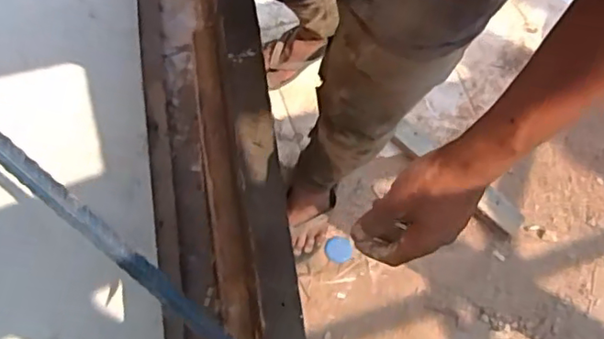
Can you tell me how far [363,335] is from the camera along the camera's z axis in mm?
1141

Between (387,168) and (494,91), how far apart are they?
332 mm

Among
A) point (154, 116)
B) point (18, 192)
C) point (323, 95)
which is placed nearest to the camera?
point (323, 95)

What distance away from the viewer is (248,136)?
68.7cm

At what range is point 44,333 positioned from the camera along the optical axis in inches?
34.83

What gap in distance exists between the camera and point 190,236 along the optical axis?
47.58 inches

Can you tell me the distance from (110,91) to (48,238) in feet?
1.053

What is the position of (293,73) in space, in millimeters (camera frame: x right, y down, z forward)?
(-19, -209, 1291)

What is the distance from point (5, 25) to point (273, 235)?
698 mm

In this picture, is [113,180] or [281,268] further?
[113,180]

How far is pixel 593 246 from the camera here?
4.063ft

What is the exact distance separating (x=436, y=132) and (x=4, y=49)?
87.8 cm

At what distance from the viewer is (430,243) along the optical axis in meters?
0.502

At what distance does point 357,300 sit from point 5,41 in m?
0.800

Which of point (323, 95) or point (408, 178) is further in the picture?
point (323, 95)

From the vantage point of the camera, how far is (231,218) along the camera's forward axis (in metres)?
0.707

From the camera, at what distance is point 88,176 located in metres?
1.001

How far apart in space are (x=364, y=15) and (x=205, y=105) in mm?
258

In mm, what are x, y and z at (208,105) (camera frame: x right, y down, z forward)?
(-120, -82, 762)

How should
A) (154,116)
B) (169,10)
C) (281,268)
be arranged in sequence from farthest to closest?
(169,10), (154,116), (281,268)

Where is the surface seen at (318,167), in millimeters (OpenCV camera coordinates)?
(31, -4, 1098)

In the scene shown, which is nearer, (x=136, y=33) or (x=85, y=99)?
(x=85, y=99)

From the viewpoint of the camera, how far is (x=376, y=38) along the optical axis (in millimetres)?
612
